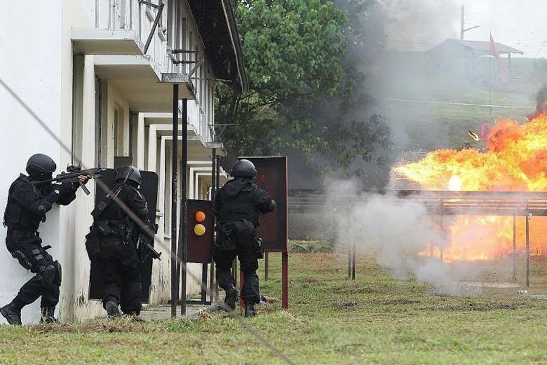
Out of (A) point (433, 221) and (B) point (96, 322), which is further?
(A) point (433, 221)

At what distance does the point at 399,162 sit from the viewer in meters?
61.4

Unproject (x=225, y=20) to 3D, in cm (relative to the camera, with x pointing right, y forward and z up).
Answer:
(-114, 2470, 384)

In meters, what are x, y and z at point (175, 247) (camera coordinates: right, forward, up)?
(-1.10, 11.70, -0.73)

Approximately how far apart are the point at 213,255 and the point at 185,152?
1434 mm

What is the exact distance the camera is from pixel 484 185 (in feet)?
98.0

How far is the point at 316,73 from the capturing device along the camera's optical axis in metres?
33.6

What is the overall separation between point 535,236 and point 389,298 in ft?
65.3

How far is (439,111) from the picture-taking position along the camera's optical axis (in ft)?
247

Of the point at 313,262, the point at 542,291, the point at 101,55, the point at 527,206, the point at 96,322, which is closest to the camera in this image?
the point at 96,322

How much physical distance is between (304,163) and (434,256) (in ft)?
20.4

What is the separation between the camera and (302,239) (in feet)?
159

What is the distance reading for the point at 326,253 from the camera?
41938 millimetres

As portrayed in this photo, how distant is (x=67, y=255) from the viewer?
460 inches

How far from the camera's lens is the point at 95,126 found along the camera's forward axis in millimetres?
13766

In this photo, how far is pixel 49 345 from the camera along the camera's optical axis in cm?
901

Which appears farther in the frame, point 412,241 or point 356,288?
point 412,241

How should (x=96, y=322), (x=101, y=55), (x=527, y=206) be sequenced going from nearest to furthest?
1. (x=96, y=322)
2. (x=101, y=55)
3. (x=527, y=206)

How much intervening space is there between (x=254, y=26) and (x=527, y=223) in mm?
11779

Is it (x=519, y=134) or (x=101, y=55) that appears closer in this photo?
(x=101, y=55)

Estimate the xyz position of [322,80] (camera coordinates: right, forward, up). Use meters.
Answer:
(1.60, 34.03, 3.32)

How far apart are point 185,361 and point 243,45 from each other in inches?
1004

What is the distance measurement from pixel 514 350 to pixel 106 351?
11.0ft
